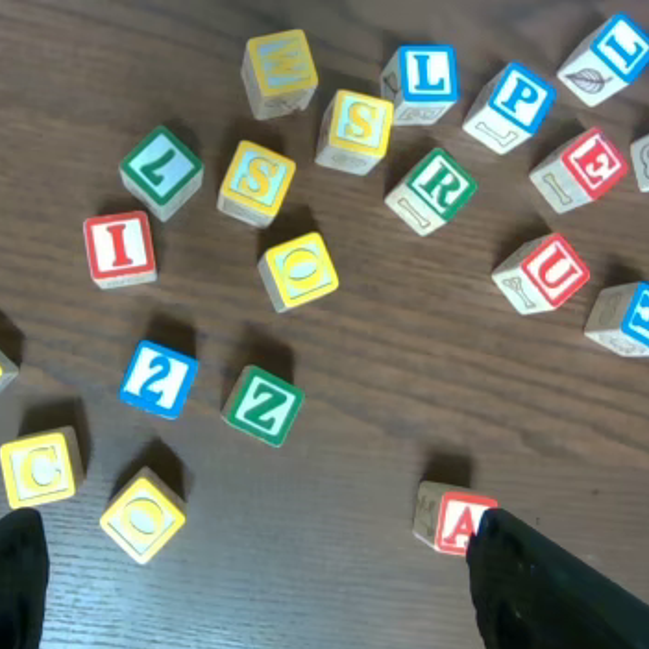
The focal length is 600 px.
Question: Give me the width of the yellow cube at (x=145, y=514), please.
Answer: I'd estimate 3.3 centimeters.

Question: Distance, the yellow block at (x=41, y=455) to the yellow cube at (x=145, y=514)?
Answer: About 5.4 centimeters apart.

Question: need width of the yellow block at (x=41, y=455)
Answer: Around 3.3 centimeters across.

